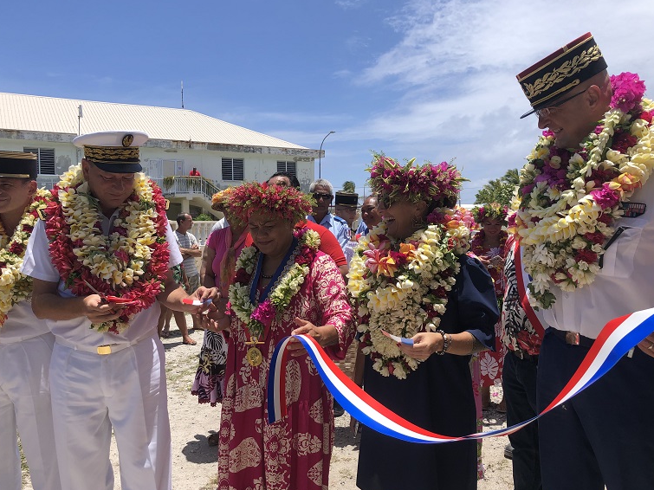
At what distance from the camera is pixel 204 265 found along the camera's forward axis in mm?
5243

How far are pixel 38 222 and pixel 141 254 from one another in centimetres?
77

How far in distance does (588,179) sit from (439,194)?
0.94 metres

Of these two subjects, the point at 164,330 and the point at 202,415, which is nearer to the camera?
the point at 202,415

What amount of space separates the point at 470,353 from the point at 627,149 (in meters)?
1.36

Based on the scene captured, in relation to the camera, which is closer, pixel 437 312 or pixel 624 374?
pixel 624 374

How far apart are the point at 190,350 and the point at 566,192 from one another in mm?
8464

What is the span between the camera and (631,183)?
7.68 ft

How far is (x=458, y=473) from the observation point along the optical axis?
307 centimetres

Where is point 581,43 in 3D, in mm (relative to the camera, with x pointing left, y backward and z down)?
(-1267, -2594, -1002)

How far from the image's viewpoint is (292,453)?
343 cm

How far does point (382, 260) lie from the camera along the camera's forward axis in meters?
3.21

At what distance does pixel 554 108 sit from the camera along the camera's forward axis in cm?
268

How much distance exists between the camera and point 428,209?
337cm

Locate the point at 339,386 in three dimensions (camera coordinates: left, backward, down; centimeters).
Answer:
(-7, -288, 79)

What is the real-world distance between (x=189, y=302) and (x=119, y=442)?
3.49 feet

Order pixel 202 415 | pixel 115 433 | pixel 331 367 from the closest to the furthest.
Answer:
pixel 331 367 < pixel 115 433 < pixel 202 415

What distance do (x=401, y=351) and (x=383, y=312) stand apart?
26 cm

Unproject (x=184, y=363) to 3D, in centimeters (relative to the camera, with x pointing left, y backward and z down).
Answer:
(247, -887, 205)

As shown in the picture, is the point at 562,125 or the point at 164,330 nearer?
the point at 562,125

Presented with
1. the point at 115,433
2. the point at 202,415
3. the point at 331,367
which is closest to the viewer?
the point at 331,367

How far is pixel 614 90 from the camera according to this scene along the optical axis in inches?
105

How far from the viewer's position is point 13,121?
31.5 m
